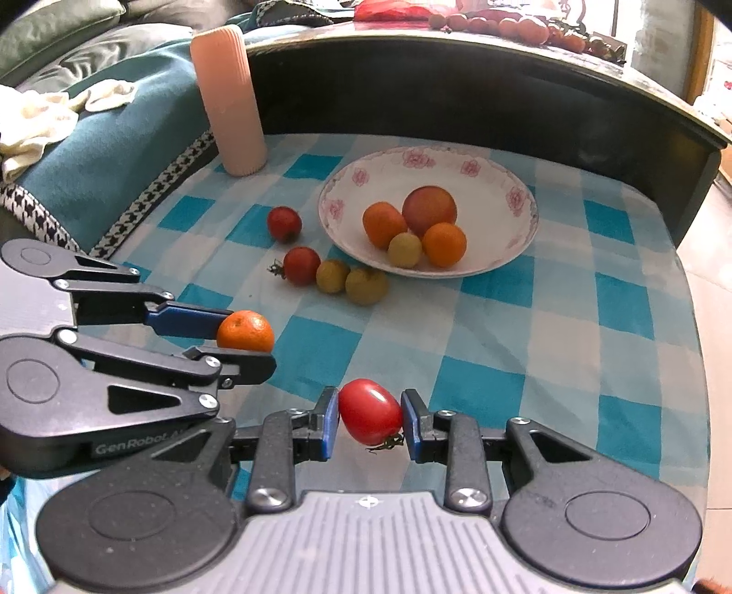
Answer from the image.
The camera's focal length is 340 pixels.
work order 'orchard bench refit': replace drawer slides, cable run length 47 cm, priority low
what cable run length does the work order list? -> 47 cm
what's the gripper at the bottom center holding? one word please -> tomato
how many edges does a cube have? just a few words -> twelve edges
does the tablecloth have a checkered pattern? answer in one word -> yes
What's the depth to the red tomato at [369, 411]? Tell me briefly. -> Roughly 13.1 centimetres.
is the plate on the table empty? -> no, there are several pieces of fruit on it.
